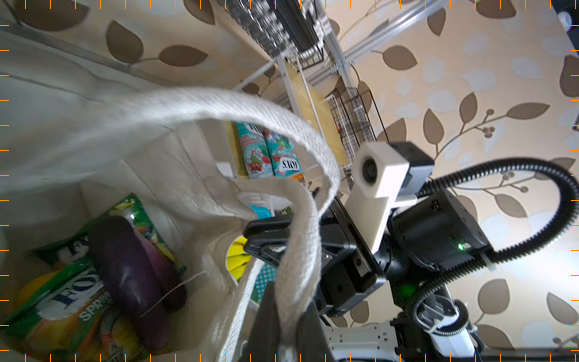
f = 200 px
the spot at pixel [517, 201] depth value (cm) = 58
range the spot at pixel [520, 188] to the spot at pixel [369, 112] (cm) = 48
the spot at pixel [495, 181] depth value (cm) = 60
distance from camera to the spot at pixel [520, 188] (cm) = 58
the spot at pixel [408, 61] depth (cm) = 68
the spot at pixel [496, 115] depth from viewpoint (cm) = 59
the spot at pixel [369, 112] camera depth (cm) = 73
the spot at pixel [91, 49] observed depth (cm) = 42
